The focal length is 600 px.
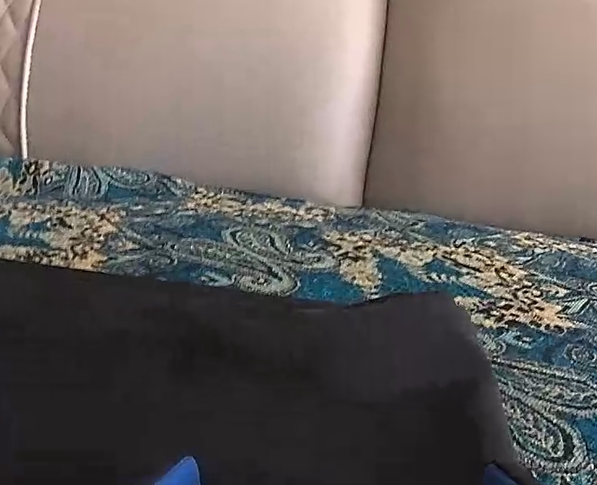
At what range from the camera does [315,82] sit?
0.480m

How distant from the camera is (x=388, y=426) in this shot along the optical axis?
18.6 centimetres

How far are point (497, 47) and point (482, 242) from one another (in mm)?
190

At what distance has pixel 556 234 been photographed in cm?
48.7

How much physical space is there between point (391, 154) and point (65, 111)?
0.911 feet

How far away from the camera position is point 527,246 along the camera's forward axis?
1.287 ft

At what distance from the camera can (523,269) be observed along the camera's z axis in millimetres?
342

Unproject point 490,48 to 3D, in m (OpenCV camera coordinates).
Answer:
(0.157, -0.166, 0.469)

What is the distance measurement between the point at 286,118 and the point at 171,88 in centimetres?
9.8

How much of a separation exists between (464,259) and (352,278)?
82mm

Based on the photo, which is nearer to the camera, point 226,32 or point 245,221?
point 245,221

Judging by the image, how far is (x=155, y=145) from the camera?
0.485 meters

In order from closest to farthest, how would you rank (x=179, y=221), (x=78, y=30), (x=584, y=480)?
1. (x=584, y=480)
2. (x=179, y=221)
3. (x=78, y=30)

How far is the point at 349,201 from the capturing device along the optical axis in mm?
512

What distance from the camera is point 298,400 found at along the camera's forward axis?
19.3cm

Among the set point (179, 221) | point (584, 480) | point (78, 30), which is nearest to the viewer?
point (584, 480)

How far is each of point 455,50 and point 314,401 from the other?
0.375 m

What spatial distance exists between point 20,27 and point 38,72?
0.157ft

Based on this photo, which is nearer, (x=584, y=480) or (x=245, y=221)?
(x=584, y=480)

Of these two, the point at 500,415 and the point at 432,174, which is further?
the point at 432,174

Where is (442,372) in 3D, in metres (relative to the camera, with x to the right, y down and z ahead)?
(0.053, 0.047, 0.213)

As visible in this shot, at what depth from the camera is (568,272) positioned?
346mm

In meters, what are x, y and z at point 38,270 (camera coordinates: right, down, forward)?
(-0.114, 0.010, 0.247)
